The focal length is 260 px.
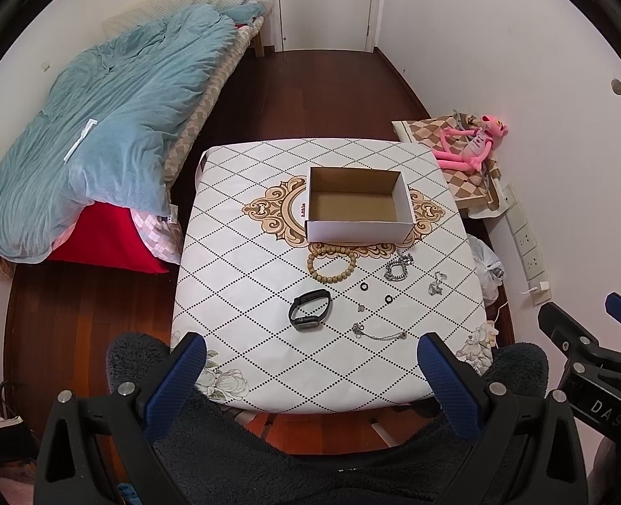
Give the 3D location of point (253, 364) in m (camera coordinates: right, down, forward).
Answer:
(-0.090, 0.177, 0.372)

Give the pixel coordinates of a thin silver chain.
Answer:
(358, 331)

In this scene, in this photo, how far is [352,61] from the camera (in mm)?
1802

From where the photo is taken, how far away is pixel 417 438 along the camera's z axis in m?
0.303

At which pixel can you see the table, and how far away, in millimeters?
(245, 276), 438 millimeters

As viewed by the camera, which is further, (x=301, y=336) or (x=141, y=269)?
(x=141, y=269)

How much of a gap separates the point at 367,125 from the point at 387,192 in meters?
1.052

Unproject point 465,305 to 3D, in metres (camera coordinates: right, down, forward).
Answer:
(0.289, 0.098, 0.410)

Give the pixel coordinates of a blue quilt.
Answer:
(99, 142)

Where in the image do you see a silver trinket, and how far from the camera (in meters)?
(437, 283), 0.431 meters

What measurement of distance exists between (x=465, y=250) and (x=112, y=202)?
77.7cm

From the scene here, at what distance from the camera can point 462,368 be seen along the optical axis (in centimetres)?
7.5

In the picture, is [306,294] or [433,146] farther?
[433,146]

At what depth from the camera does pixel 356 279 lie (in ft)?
1.430

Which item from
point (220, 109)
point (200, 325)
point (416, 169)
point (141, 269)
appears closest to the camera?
point (200, 325)

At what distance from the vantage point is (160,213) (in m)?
0.527

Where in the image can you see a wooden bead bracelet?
[332,263]

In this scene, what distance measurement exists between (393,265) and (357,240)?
8.0cm

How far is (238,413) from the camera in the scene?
349mm

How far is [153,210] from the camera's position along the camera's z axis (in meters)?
0.504

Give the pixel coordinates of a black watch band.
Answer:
(310, 304)

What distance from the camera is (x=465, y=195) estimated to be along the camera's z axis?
811 millimetres

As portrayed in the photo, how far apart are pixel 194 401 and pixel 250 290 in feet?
0.691
